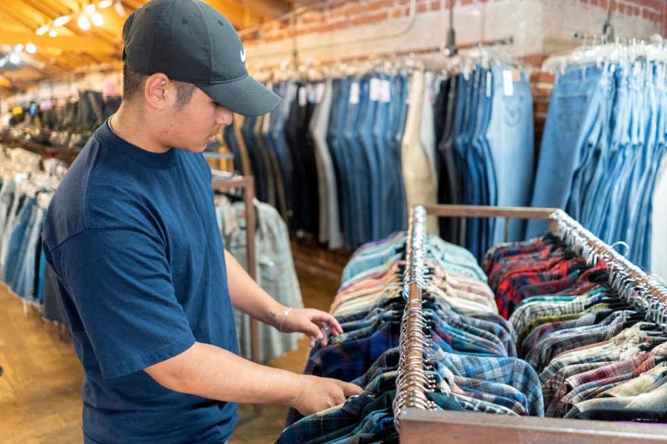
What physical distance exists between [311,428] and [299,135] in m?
3.42

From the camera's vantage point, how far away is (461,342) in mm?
1250

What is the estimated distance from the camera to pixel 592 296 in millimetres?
1440

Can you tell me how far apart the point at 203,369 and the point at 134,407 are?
0.27m

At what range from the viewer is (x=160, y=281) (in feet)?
3.29

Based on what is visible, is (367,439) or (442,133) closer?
(367,439)

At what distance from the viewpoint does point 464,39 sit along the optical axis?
3.55 m

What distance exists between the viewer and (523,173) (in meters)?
3.14

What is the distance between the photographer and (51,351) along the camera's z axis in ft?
9.30

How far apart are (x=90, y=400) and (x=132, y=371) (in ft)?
1.20

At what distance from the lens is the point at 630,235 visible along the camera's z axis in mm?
2836

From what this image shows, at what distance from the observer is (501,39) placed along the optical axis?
10.8 ft

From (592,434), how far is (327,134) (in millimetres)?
3443

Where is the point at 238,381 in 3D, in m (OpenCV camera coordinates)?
(-0.19, 0.32, 1.06)

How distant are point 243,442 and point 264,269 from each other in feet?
2.85

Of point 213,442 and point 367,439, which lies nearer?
point 367,439

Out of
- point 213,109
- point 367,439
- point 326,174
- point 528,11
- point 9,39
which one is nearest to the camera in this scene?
point 367,439

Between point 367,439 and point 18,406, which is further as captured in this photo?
point 18,406

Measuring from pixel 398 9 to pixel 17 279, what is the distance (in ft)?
10.2

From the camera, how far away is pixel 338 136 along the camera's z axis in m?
3.86

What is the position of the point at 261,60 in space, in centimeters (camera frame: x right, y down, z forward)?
(-76, -171, 567)

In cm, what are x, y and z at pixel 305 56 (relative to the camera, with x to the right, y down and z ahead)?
(-26, -155, 501)

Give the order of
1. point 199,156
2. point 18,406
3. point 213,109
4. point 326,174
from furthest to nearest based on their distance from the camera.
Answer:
point 326,174, point 18,406, point 199,156, point 213,109
